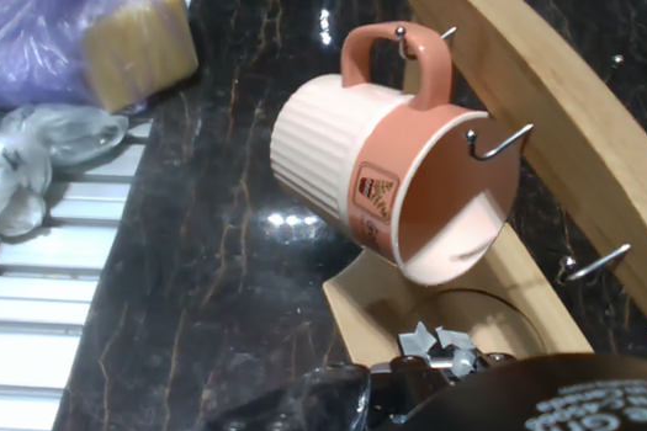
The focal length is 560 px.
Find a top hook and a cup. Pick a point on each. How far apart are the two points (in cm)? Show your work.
Top hook: at (401, 35), depth ≈ 23.2 cm
Cup: at (385, 166), depth ≈ 23.5 cm
Gap across the image ≈ 5.5 cm
Depth gap = 23.5 - 23.2 = 0.3 cm
Total distance = sqrt(gap across the image^2 + depth gap^2) = sqrt(5.5^2 + 0.3^2) = 5.5 cm
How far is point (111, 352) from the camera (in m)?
0.37
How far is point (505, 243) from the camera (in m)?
0.41
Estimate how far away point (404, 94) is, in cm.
26.3
